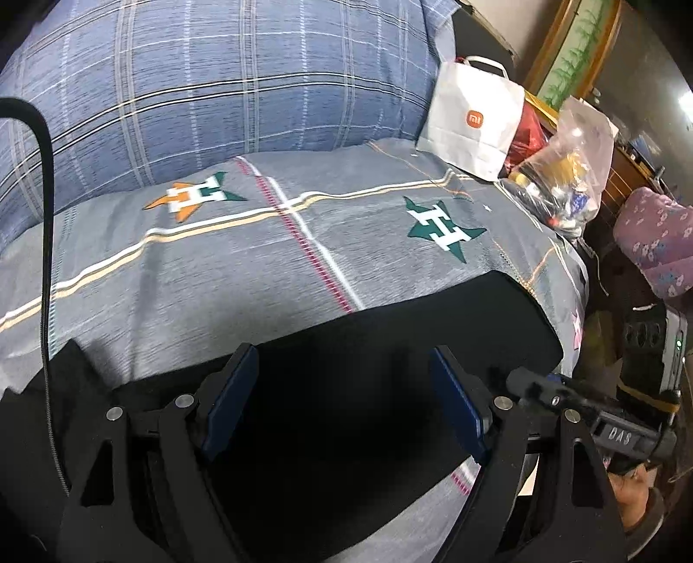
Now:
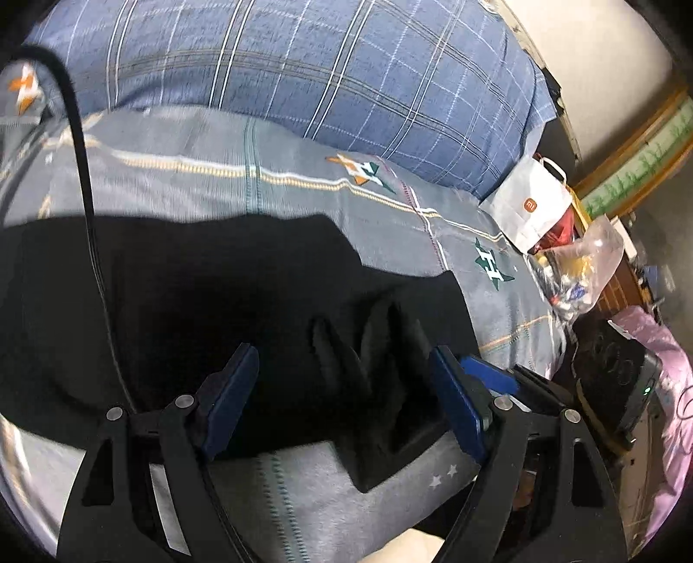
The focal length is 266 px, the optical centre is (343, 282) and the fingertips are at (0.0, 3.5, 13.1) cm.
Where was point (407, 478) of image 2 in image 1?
out of view
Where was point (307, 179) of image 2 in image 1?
[105, 263]
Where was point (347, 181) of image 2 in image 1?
[156, 230]
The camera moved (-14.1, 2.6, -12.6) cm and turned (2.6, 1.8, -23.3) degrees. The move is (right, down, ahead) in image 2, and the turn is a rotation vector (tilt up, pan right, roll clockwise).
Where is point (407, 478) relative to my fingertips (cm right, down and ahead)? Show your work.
Same point in image 1: out of view, so can't triangulate
Depth ≈ 17.3 cm
Right of the camera ≈ 5.3 cm
Down from the camera ≈ 16.4 cm
From the fingertips = (right, down, depth) − fingertips = (5.3, 16.4, 17.3) − (0.0, 3.5, 13.1) = (5.3, 12.9, 4.2) cm
Between the fingers? no
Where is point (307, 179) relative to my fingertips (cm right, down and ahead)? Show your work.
Same point in image 1: (105, 263)
Lens distortion: too large to triangulate
Depth ≈ 27.4 cm
Right of the camera ≈ -4.0 cm
Down from the camera ≈ -11.3 cm
From the fingertips = (right, down, depth) − fingertips = (-4.0, -11.3, 27.4) − (0.0, 3.5, 13.1) = (-4.0, -14.8, 14.3) cm
Between the fingers? no
